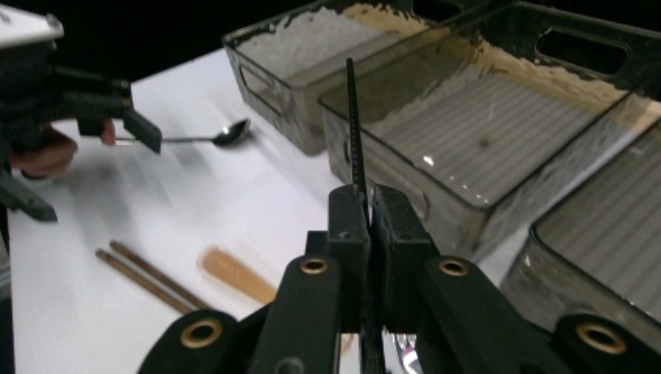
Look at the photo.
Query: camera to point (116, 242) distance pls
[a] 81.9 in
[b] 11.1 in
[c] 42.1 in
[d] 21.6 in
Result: b
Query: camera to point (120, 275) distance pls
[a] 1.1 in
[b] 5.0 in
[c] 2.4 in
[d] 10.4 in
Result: d
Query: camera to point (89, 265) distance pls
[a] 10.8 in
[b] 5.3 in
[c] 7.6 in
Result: a
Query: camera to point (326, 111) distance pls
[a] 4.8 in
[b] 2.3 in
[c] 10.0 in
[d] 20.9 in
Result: c
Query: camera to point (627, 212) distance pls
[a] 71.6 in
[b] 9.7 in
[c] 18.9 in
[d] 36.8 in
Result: b
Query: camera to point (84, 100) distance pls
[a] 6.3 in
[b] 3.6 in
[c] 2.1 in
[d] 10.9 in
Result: d
